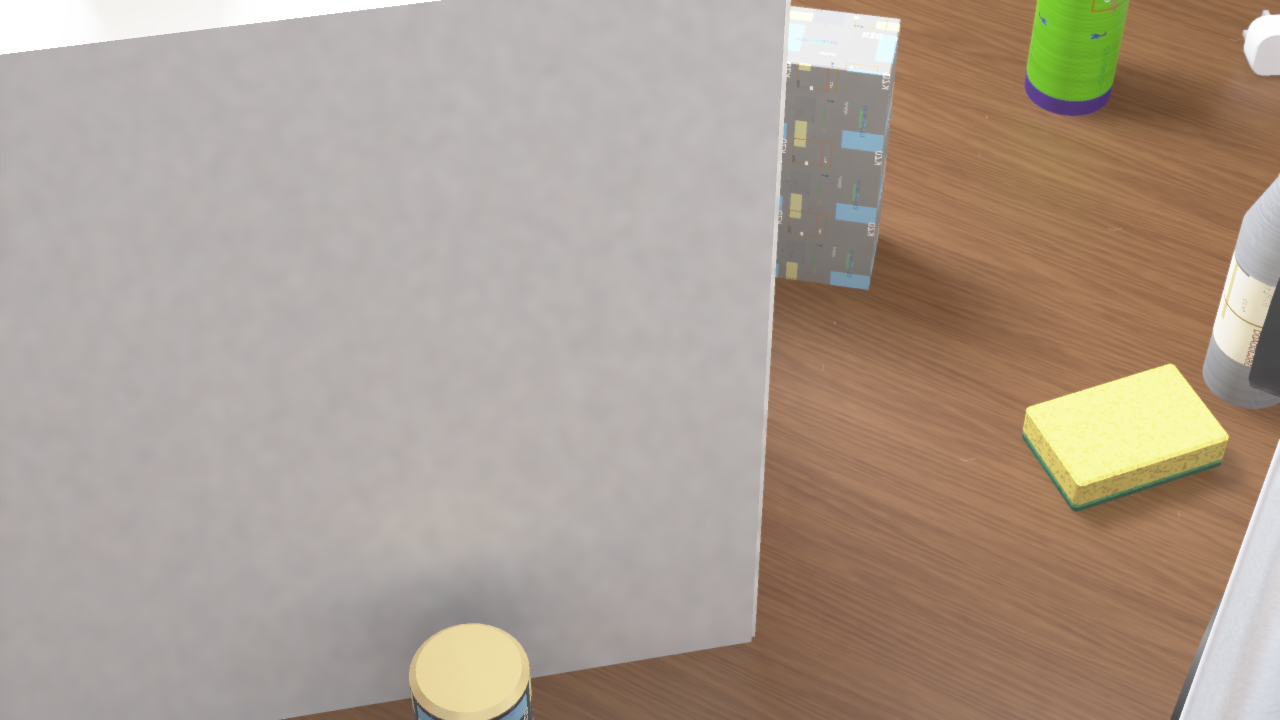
Query: Depth to the sponge at pixel [1124, 437], please. Measure in feet.
Result: 4.6
Query: How far off is the surface at [742, 262] from whoever took this picture? Measure in feet.
Result: 3.6
Query: dist the surface at [742, 262] to the sponge at pixel [1124, 437]? Measure in feet.
Result: 1.4
Query: what is distance between the surface at [768, 455] and the surface at [1067, 426]
Measure in feet.
Result: 0.7
Query: The surface at [1067, 426] — depth? Measure in feet.
Result: 4.6
Query: The surface at [499, 636] is how far from the camera? Measure in feet.
Result: 3.9
Query: how far apart the surface at [960, 701] and the surface at [790, 211]
Measure in feet.
Result: 1.3
Query: Give the depth of the surface at [239, 702] relative to the camera. Measure in feet.
Result: 4.2
